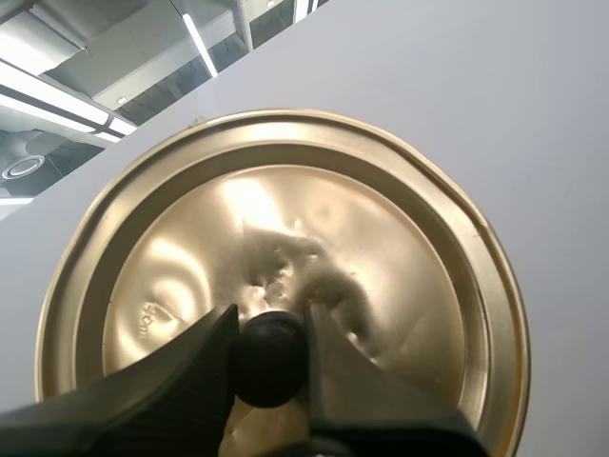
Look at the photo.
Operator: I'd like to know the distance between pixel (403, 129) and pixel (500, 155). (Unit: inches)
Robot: 3.9 in
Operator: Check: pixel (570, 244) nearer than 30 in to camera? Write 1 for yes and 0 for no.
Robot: 1
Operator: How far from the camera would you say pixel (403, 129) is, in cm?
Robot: 38.1 cm
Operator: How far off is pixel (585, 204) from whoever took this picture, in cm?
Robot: 36.2 cm
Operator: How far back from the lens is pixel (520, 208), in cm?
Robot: 36.3 cm
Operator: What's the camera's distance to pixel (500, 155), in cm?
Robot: 37.2 cm
